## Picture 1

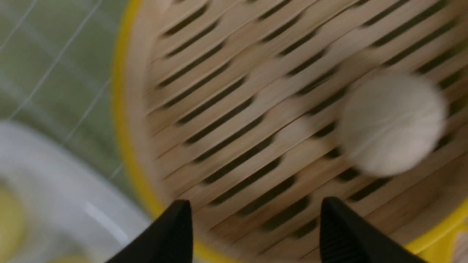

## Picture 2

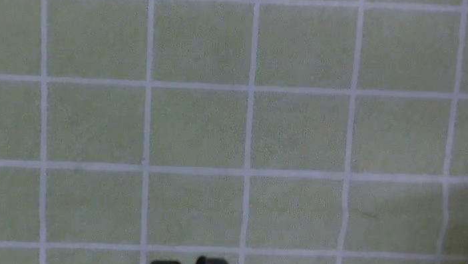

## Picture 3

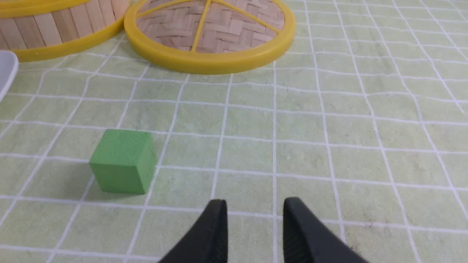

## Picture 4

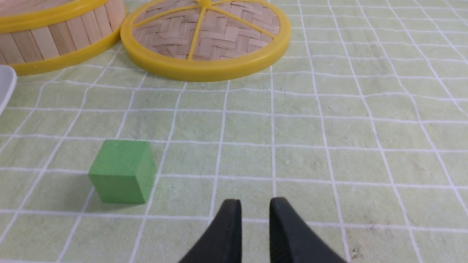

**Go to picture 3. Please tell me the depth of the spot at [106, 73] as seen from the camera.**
363 mm.

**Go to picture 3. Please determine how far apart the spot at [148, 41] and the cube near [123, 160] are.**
198 mm.

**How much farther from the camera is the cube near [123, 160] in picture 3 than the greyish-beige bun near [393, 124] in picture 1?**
63 mm.

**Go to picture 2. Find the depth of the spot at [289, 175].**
292 mm.

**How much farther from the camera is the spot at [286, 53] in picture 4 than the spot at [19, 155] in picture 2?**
141 mm.

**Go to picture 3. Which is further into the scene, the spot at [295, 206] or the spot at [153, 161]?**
The spot at [153, 161].

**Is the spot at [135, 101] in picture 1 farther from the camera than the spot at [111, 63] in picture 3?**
No.

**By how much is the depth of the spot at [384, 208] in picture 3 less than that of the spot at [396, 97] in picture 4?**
97 mm.

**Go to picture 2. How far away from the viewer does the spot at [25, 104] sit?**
268 mm.

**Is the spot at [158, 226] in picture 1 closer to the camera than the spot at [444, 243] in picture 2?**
Yes.

